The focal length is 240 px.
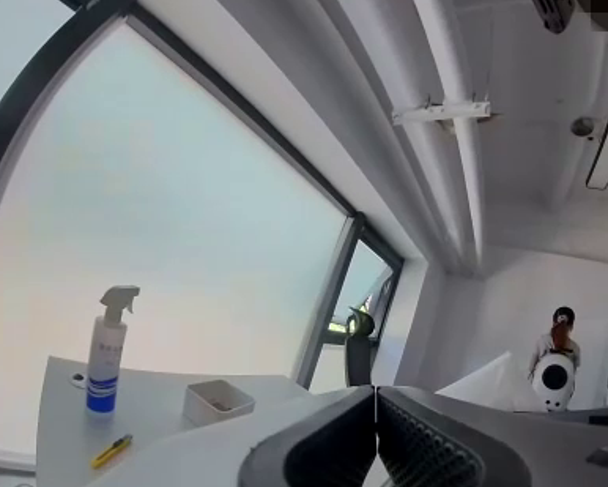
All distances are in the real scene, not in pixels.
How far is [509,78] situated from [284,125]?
192.8cm

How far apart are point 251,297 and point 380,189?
0.899 meters

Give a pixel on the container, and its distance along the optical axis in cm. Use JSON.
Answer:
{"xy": [218, 404], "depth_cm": 51.1}

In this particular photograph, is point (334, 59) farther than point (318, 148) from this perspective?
No

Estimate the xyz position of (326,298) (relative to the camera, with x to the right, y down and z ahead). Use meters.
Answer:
(0.137, 0.351, 1.498)

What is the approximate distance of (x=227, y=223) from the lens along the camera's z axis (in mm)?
1112

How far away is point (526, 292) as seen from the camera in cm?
192.6

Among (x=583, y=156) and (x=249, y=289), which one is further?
(x=583, y=156)

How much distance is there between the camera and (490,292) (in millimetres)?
2216

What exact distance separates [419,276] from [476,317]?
1116 millimetres

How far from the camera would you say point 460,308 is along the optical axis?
2384 millimetres

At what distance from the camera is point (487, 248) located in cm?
244.2

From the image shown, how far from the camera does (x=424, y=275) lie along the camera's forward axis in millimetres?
1989

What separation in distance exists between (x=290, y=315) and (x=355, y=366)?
510mm

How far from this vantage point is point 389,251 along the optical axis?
2013 millimetres

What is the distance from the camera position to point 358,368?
1.073 meters

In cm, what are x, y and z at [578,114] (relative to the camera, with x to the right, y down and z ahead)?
(223.7, -128.6, 107.4)
